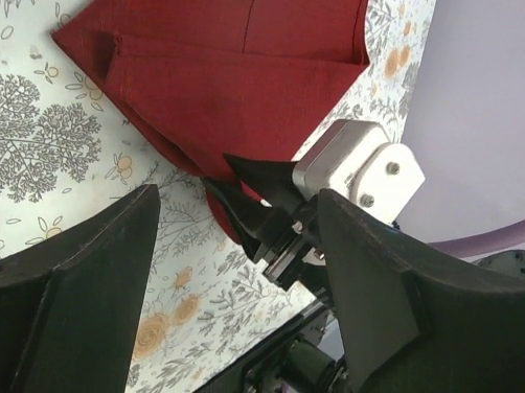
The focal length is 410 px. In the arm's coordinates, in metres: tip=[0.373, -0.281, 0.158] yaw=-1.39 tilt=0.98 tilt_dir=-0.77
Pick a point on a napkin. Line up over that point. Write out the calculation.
Napkin: at (224, 43)
Spot straight below the gripper: (55, 120)
Offset right in the picture ≈ 0.132 m
Offset up in the picture ≈ 0.030 m
Picture right, in the arm's axes = (cos(yaw), sin(yaw)) = (cos(-1.39), sin(-1.39)) = (0.180, -0.984)
Picture up, in the arm's axes = (-sin(yaw), cos(yaw)) = (0.984, 0.180)
Move = offset right × picture right + offset up × picture up = 0.132 × (0.180, -0.984) + 0.030 × (0.984, 0.180) = (0.053, -0.124) m
Target = tip + move = (0.373, -0.281) + (0.053, -0.124) = (0.426, -0.405) m
Length of the move = √(0.053² + (-0.124)²) = 0.135 m
Already lined up (within 0.02 m)? 0.135 ≥ 0.02, so no
